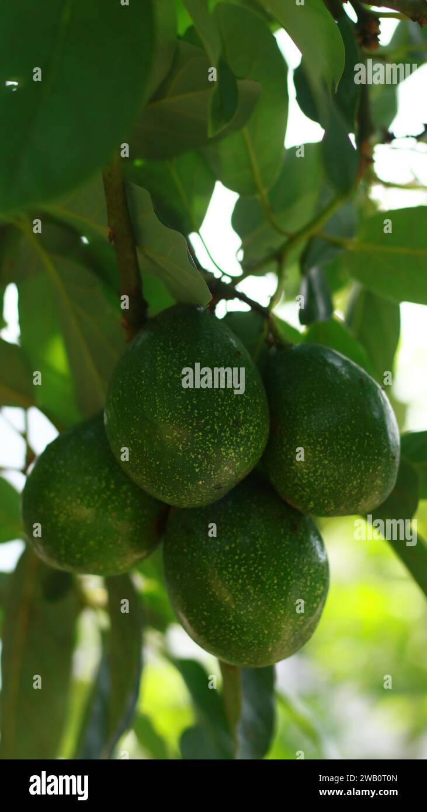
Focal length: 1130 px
> Is the width of the green avocado at x=183, y=413 above 7 inches?
(1) No
(2) Yes
1
> how wide would u say the cluster of avocados at x=217, y=480 is
(1) 8 inches
(2) 4 inches
1
> how wide is the green leaf at x=70, y=322, more than 1 inch?
(1) No
(2) Yes
2
> which is deeper the cluster of avocados at x=217, y=480 or the green leaf at x=70, y=322
(1) the green leaf
(2) the cluster of avocados
1
